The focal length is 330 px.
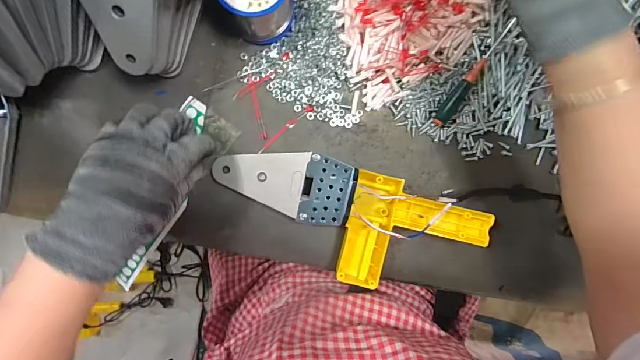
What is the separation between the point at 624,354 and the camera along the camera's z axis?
0.228 m

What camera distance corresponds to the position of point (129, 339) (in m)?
1.088

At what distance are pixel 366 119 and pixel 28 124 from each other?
333 millimetres

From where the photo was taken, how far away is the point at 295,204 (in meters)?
0.328

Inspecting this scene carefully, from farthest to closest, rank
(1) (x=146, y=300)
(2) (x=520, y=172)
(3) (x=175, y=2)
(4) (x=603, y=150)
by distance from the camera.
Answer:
(1) (x=146, y=300) > (2) (x=520, y=172) > (3) (x=175, y=2) > (4) (x=603, y=150)

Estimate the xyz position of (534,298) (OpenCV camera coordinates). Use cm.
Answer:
(25.0, 13.9, 38.5)

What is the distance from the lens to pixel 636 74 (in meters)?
0.212

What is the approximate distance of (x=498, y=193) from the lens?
38.7 centimetres

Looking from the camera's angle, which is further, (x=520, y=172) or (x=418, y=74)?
(x=520, y=172)

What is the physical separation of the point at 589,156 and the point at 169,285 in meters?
1.127

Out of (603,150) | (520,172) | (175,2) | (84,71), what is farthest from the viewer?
(520,172)

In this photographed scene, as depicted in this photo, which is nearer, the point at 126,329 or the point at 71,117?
the point at 71,117

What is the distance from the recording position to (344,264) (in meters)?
0.366

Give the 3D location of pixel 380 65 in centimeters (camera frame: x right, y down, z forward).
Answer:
(6.2, -11.8, 33.9)

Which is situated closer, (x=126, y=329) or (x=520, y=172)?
(x=520, y=172)

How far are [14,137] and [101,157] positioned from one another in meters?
0.139

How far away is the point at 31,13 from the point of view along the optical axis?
0.225m

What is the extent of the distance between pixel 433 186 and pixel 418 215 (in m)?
0.044

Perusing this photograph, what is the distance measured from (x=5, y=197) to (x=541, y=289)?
569mm

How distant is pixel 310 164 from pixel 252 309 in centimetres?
22.2

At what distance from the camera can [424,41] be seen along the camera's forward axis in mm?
328

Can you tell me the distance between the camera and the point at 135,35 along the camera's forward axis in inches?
10.06

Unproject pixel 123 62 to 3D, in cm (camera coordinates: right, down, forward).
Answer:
(-16.0, -9.6, 27.0)
